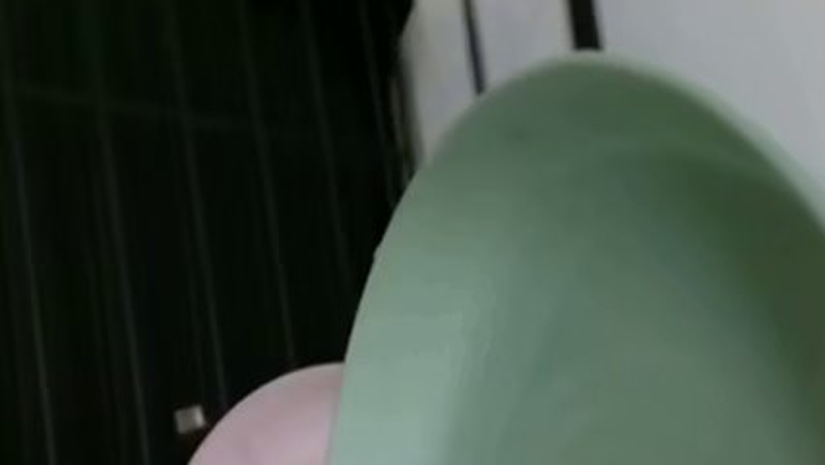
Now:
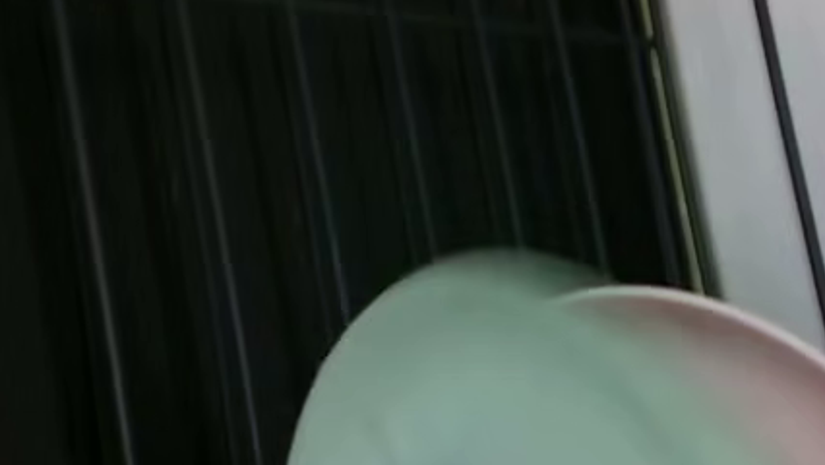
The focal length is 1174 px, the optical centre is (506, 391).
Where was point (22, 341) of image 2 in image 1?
out of view
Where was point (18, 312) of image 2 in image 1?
out of view
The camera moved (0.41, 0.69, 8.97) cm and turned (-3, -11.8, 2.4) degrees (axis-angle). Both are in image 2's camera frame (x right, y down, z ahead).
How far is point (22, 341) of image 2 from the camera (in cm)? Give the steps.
Match in image 1: out of view, so can't triangulate
Depth ≈ 28.8 cm
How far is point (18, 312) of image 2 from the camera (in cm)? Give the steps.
Match in image 1: out of view, so can't triangulate
Depth ≈ 28.9 cm
